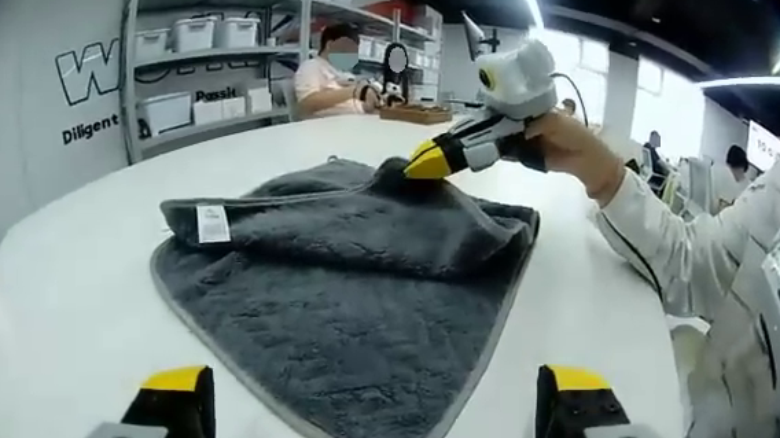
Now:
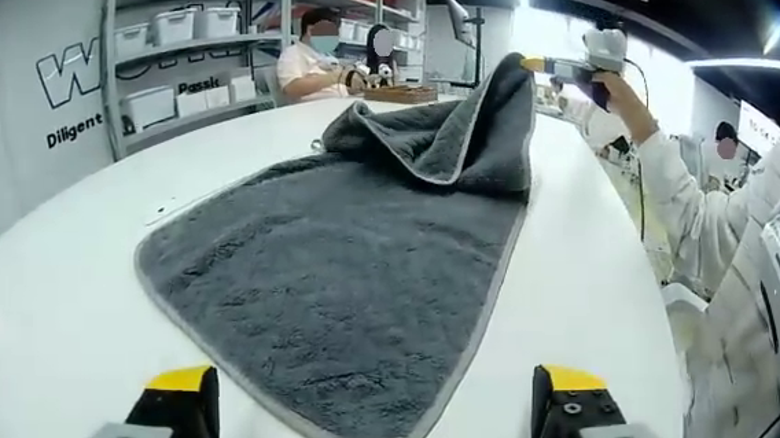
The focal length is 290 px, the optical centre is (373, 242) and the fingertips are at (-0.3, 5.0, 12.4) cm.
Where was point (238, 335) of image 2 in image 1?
[254, 346]
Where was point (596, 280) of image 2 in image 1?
[602, 304]
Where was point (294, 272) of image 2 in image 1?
[311, 287]
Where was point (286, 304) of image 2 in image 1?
[302, 318]
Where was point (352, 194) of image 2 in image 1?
[368, 213]
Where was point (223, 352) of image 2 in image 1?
[238, 361]
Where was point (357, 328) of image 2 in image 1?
[371, 344]
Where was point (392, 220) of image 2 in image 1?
[406, 240]
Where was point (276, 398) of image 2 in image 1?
[291, 408]
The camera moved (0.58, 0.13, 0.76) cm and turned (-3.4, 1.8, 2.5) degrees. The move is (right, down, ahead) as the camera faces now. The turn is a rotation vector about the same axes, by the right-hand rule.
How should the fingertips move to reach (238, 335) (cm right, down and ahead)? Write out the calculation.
Same point in image 1: (254, 346)
Lens distortion: too large to triangulate
Depth ≈ 16.3 cm
Right of the camera ≈ -8.6 cm
Down from the camera ≈ 5.9 cm
Offset = (right, down, depth) − fingertips = (-8.6, 5.9, 16.3) − (-0.3, 5.0, 12.4) = (-8.3, 0.9, 3.9) cm
Would closing now pinch that exact spot? no
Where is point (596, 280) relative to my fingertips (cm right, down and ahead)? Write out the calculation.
Same point in image 1: (602, 304)
Lens distortion: too large to triangulate
Depth ≈ 21.8 cm
Right of the camera ≈ 21.7 cm
Down from the camera ≈ 3.7 cm
Offset = (right, down, depth) − fingertips = (21.7, 3.7, 21.8) − (-0.3, 5.0, 12.4) = (22.0, -1.3, 9.4) cm
Would closing now pinch that exact spot? no
